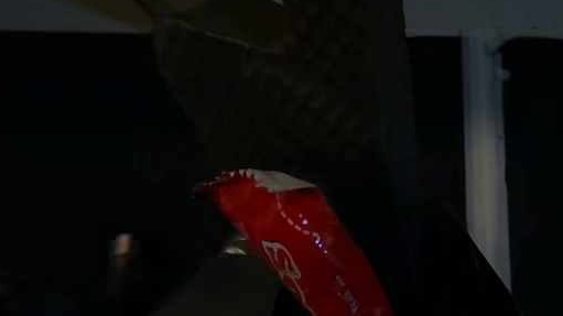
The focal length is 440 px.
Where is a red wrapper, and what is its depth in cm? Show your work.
Position in the image: (306, 263)
Edge pixels: (283, 282), (343, 226)
Size in the image = √((343 − 283)² + (282 − 226)²) = 82 px
Actual size ≈ 1.2 cm
Depth = focal length × actual size / size in the image = 440 × 1.2 / 82 = 6.4 cm
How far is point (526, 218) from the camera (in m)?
0.594
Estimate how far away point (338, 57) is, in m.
0.069
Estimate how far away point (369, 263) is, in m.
0.064
